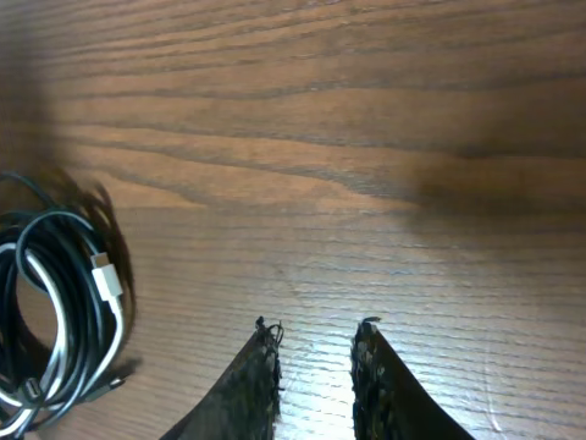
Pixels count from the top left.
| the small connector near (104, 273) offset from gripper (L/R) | left 10.4 cm |
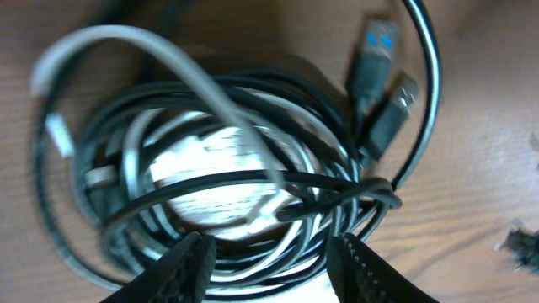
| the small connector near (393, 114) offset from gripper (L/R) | right 6.0 cm |
